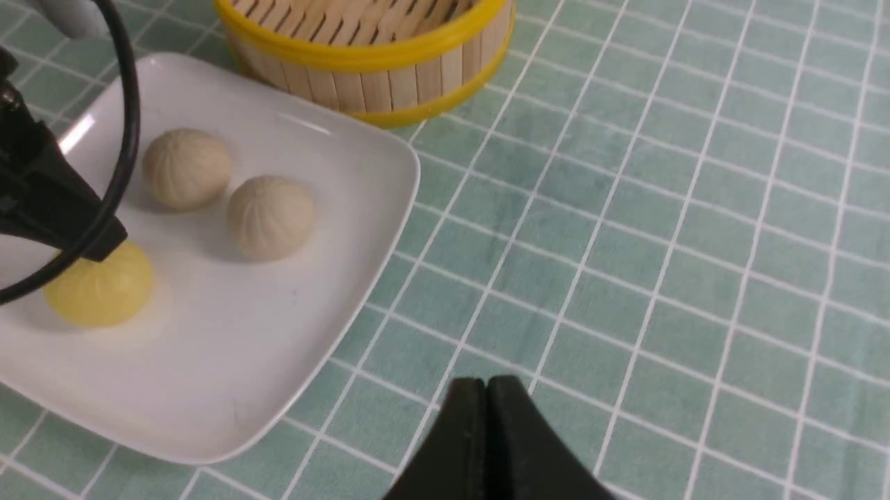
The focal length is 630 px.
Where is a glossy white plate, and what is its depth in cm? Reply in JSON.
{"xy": [177, 382], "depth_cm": 35.9}
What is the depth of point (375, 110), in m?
0.457
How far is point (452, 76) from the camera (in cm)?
45.6
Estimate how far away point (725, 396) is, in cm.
36.8
